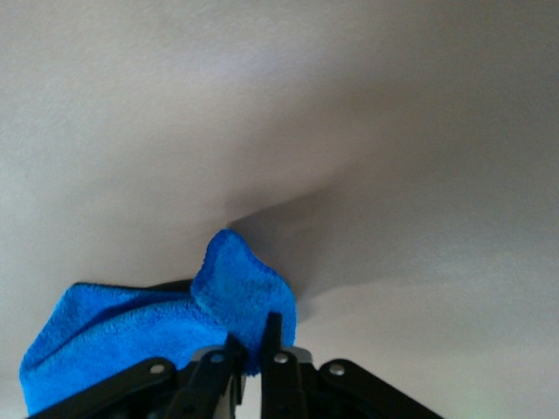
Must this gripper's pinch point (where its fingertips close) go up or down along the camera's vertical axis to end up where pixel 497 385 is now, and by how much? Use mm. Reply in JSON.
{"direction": "down", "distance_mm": 47}

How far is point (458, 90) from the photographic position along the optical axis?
10.3 centimetres

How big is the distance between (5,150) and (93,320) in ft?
0.354

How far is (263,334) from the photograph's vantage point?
140 mm

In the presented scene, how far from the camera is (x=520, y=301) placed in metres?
0.155

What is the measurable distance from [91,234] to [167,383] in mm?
110

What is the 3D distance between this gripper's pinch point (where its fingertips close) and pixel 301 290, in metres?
0.032

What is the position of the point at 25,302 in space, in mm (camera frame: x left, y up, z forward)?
(188, -68, 246)

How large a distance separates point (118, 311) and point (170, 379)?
116 millimetres

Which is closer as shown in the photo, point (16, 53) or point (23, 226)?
point (16, 53)

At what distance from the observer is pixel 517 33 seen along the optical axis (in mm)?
91

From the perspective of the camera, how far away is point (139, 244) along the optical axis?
7.09 inches

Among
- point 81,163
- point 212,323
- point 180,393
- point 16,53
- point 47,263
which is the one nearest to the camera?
point 180,393

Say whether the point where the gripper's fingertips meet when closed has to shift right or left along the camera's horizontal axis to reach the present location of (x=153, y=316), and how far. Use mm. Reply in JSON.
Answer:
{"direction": "left", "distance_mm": 60}

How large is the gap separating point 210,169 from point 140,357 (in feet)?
0.419

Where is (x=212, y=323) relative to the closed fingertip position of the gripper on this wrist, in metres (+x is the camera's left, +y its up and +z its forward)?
(0.026, 0.000, 0.015)

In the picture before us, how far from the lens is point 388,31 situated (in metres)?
0.096

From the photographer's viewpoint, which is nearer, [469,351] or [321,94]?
[321,94]

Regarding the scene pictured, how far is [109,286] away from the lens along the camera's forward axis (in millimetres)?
211

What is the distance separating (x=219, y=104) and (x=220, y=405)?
3.80 inches

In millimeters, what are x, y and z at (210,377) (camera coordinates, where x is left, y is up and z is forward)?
(23, -53, 107)

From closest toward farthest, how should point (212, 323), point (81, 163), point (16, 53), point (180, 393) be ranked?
point (180, 393)
point (16, 53)
point (81, 163)
point (212, 323)

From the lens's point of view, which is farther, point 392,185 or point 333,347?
point 333,347

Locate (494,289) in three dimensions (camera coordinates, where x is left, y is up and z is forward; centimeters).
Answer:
(-9.8, -3.6, 15.3)

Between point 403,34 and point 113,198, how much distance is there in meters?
0.140

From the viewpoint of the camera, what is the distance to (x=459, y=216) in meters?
0.132

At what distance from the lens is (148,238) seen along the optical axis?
6.91 inches
